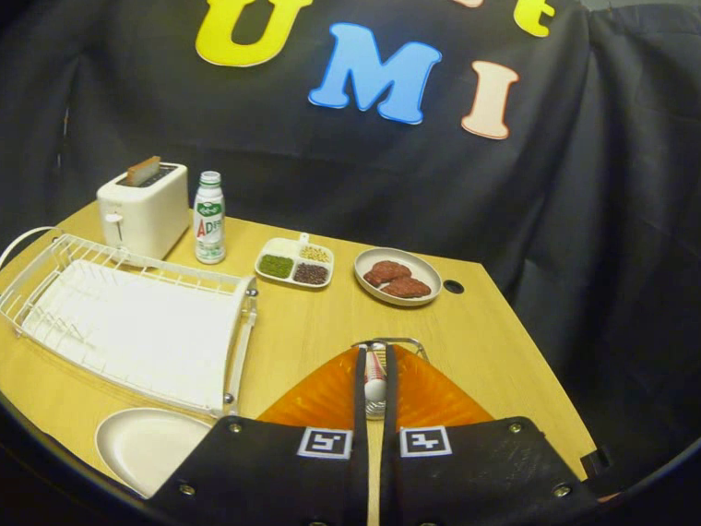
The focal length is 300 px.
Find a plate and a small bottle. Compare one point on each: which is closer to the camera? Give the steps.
Plate: at (424, 273), depth ≈ 68.0 cm
Small bottle: at (207, 199), depth ≈ 46.1 cm
Comparison: 46.1 < 68.0
Closer: small bottle
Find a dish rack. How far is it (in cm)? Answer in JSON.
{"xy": [146, 319], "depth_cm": 33.2}
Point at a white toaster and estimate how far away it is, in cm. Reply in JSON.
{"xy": [146, 207], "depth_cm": 39.2}
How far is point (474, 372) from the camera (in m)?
0.417
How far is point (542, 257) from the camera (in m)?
0.945
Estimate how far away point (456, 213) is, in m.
0.971
